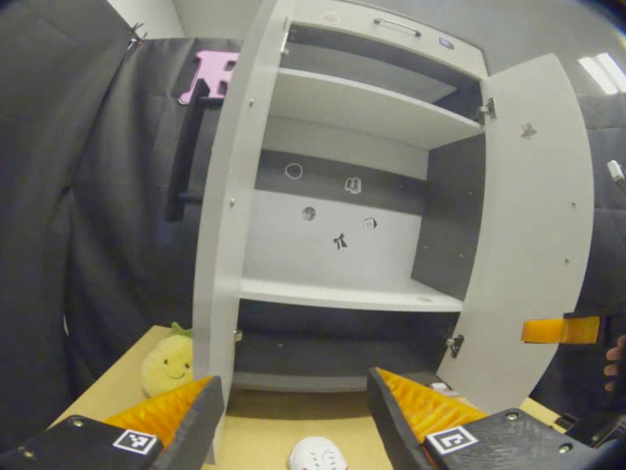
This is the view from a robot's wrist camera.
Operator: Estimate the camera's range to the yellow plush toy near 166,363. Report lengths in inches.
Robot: ~15.9 in
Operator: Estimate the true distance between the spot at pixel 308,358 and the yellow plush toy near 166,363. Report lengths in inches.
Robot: ~11.3 in
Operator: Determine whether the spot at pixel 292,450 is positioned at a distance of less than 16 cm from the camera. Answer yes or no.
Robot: no
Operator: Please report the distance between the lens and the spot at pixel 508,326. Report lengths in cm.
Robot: ~36.7 cm
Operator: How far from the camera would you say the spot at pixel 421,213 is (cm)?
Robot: ~69.6 cm
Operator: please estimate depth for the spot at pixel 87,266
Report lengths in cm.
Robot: ~56.4 cm
